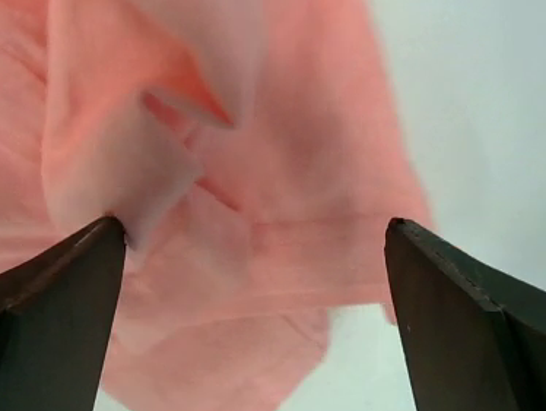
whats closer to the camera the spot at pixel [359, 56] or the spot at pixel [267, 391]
The spot at pixel [359, 56]
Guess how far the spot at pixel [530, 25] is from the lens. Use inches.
7.3 in
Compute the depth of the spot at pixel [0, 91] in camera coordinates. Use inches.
5.8 in
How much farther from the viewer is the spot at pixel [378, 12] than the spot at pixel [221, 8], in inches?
1.1 in
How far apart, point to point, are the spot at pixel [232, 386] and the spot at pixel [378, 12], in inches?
5.7 in
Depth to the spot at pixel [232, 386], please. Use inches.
8.8 in
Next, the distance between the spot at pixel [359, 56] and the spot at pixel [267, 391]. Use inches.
5.2 in
